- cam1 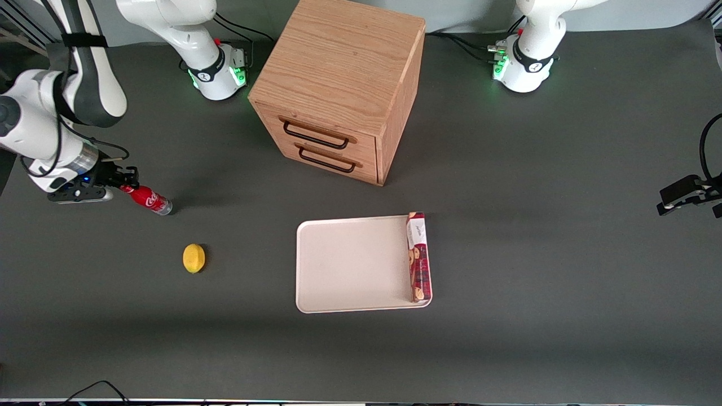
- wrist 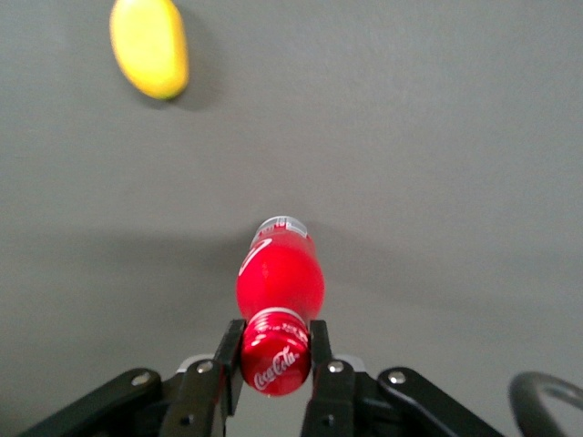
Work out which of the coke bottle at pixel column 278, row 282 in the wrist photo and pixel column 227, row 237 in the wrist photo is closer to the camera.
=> coke bottle at pixel column 278, row 282 in the wrist photo
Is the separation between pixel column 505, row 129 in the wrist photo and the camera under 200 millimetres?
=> no
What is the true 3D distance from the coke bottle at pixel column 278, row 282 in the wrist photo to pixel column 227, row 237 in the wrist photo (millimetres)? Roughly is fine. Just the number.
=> 179
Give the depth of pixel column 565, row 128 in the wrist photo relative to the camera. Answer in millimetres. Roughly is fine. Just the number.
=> 332
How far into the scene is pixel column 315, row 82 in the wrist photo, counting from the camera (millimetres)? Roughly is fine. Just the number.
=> 311
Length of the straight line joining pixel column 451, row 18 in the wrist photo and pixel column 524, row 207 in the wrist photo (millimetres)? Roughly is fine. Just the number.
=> 192
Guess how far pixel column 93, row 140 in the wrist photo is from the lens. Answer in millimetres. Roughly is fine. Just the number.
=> 311
